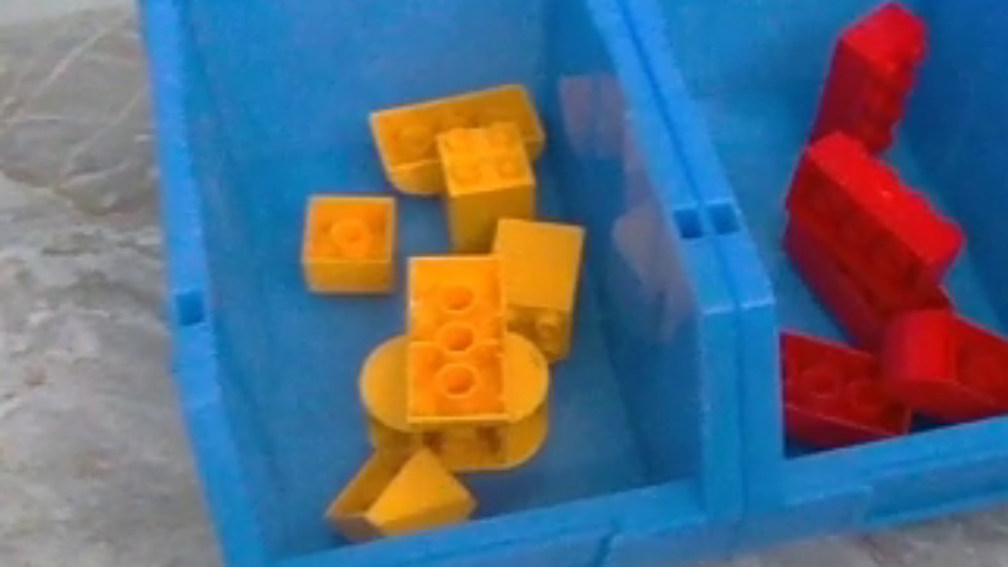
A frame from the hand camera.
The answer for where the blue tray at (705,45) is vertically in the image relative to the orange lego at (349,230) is up.
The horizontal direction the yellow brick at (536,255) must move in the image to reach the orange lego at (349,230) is left.
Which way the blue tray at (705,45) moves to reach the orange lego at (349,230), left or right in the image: left.
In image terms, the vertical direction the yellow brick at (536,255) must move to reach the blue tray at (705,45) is up.
